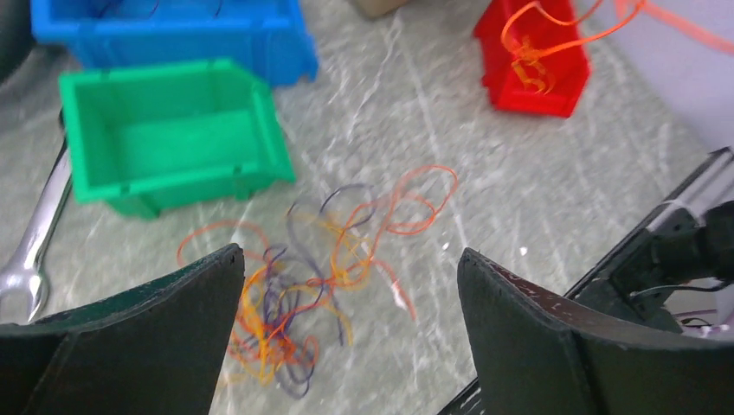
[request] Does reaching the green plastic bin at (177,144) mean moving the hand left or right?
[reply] Left, judging by the image.
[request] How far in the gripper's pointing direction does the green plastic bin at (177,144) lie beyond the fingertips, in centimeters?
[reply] I'd say 22.3 centimeters.
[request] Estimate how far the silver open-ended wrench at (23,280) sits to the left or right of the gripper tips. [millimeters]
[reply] Roughly 293 millimeters to the left for the silver open-ended wrench at (23,280).
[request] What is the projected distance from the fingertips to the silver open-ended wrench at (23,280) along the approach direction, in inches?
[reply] 2.8 inches.
